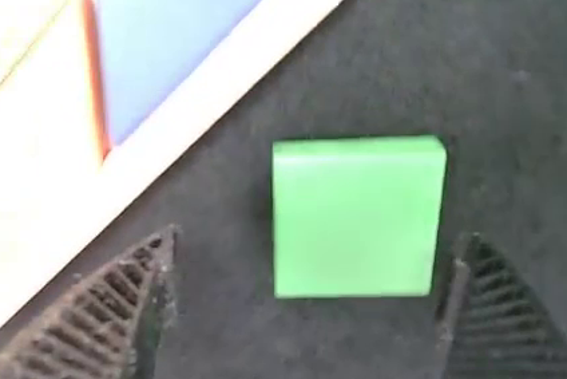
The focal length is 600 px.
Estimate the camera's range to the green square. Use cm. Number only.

12.5

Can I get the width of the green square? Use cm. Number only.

3.4

